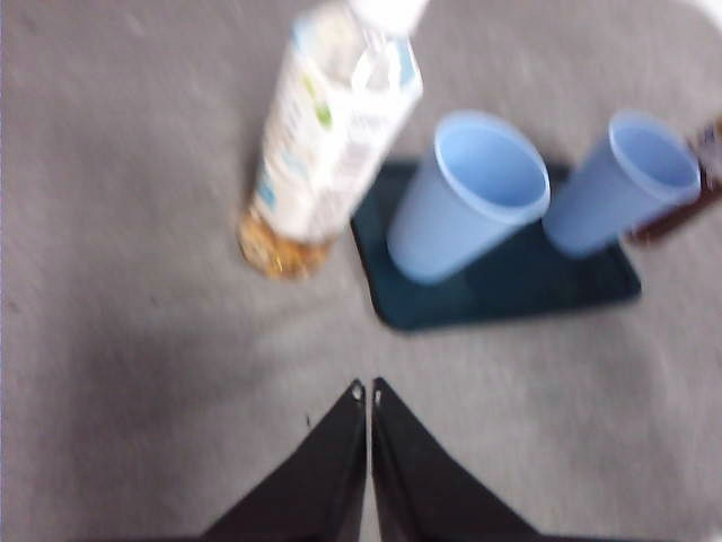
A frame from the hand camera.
[request] Please say which is farther from the gripper's fingertips: the cup or the bottle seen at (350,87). Format: JSON
[reply] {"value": "cup"}
[request] Hey, the place where the label seen at (329,134) is: how would the cup seen at (480,185) have to move to get there, in the camera's left/right, up/down and forward/back? [centimetres] Count right and up and forward as positive. Format: JSON
[reply] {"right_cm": -10.2, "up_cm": 0.3, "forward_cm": -13.1}
